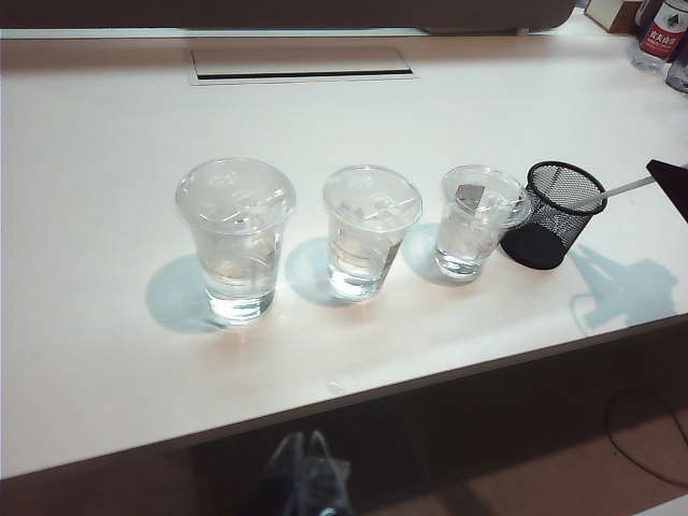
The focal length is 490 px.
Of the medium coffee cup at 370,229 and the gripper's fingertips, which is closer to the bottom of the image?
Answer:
The gripper's fingertips.
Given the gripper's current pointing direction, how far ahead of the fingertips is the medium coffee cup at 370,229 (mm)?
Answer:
Approx. 331 mm.
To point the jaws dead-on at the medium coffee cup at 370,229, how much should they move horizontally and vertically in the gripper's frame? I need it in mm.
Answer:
21 mm right, 109 mm down.
